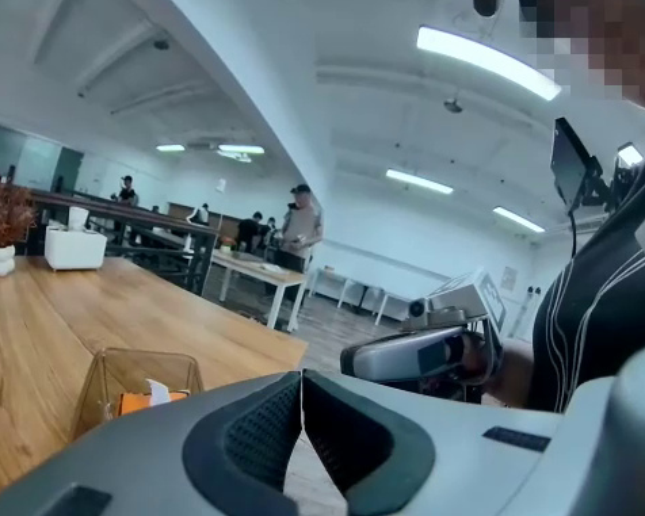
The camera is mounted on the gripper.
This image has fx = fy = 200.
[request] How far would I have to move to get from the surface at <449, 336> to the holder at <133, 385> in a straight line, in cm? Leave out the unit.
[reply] 41
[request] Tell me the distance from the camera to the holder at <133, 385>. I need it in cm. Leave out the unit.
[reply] 20
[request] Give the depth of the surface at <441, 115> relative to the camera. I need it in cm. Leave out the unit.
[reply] 254
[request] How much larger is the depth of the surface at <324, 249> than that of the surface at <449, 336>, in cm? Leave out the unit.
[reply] 479
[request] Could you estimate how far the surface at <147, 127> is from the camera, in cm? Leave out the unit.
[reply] 412
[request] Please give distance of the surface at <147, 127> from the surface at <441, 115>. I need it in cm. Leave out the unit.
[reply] 704
